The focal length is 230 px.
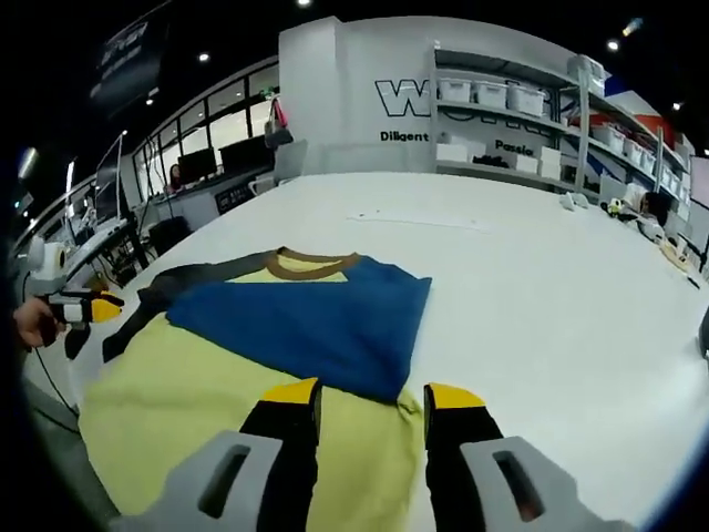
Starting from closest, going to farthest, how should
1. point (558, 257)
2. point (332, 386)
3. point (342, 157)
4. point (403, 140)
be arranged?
1. point (332, 386)
2. point (558, 257)
3. point (342, 157)
4. point (403, 140)

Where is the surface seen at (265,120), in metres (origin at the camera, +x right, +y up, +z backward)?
(-1.514, 2.313, -2.638)

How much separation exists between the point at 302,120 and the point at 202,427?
270.7 cm

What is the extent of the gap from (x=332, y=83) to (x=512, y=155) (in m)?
1.967

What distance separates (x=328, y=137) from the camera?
2.155 meters

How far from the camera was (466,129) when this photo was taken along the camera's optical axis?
6.442ft

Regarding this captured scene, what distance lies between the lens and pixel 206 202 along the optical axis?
165.4cm

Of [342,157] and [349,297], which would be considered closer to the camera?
[349,297]

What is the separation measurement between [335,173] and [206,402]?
113.6 centimetres

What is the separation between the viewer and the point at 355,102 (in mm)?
2026

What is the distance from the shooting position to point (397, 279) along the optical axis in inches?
10.70

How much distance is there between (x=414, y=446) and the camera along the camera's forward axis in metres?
0.121

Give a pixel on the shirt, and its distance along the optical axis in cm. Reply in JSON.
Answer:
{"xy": [222, 388], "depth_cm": 15.7}

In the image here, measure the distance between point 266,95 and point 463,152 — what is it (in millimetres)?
2913

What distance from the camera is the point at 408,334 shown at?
0.638ft

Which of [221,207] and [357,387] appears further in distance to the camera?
[221,207]

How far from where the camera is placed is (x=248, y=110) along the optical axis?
8.338 feet

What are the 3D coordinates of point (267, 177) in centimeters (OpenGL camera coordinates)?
(-100.9, 99.7, -204.8)
